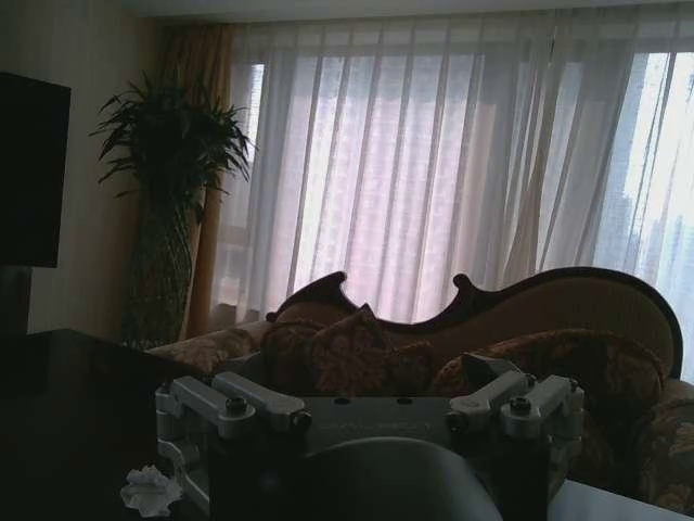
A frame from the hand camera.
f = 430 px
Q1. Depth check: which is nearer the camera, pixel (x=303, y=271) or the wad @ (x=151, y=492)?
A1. wad @ (x=151, y=492)

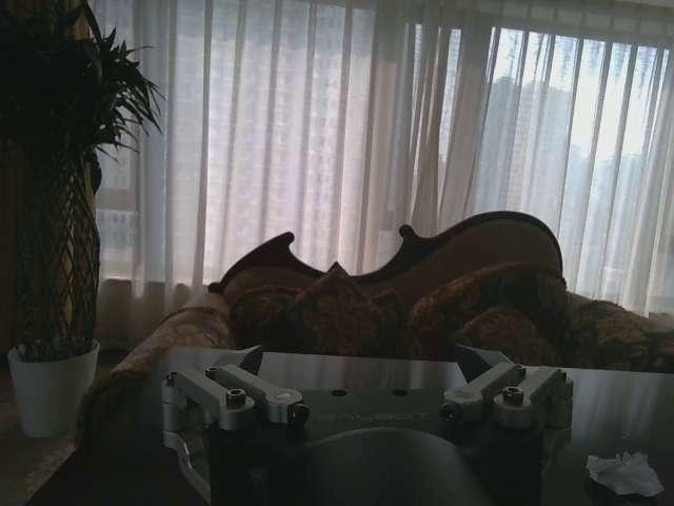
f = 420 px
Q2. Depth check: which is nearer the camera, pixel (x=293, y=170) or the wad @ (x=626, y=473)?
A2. wad @ (x=626, y=473)

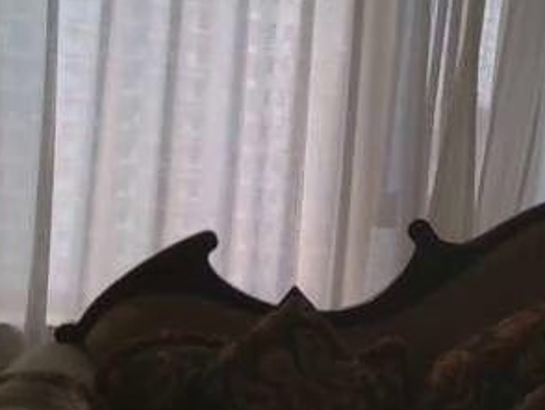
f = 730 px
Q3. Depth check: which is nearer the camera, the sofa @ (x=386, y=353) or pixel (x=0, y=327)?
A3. sofa @ (x=386, y=353)

